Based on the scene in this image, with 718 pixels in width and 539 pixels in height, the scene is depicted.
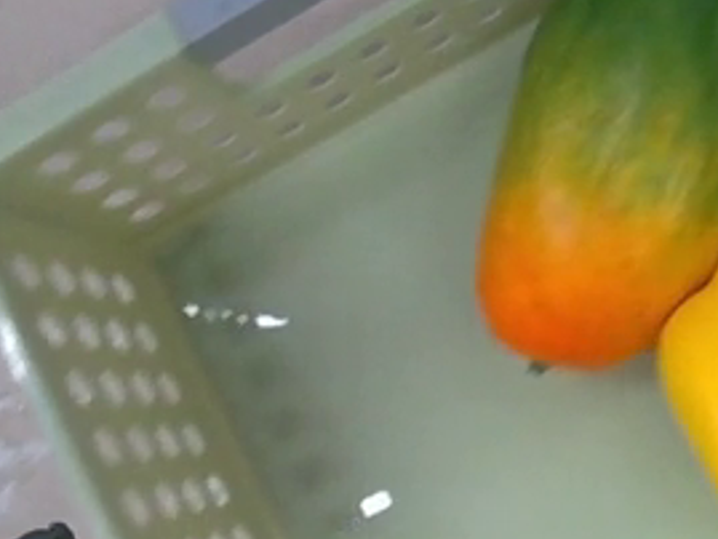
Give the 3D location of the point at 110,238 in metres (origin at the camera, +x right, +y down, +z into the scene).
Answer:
(-0.065, -0.007, 0.313)

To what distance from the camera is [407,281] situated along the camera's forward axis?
12.42 inches

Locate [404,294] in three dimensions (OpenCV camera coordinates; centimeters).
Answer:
(1.3, 0.7, 31.5)

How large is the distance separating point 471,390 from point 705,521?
7.0 centimetres

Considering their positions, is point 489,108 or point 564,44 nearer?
point 564,44

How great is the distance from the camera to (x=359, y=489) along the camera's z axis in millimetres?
312

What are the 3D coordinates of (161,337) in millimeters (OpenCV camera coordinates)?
(-52, 19, 312)

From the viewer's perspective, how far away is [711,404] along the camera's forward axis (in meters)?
0.249

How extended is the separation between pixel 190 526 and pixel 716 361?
0.127 metres

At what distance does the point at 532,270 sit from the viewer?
0.263 metres

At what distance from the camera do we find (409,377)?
313mm

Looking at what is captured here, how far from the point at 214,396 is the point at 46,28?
121mm

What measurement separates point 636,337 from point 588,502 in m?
0.055

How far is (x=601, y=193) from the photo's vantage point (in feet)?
0.834

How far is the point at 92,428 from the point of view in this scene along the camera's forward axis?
0.256 meters

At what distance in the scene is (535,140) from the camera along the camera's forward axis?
26.3 centimetres

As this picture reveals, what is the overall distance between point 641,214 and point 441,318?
2.97 inches

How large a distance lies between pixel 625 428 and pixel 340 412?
77 mm

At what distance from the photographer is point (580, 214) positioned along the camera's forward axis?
0.256m
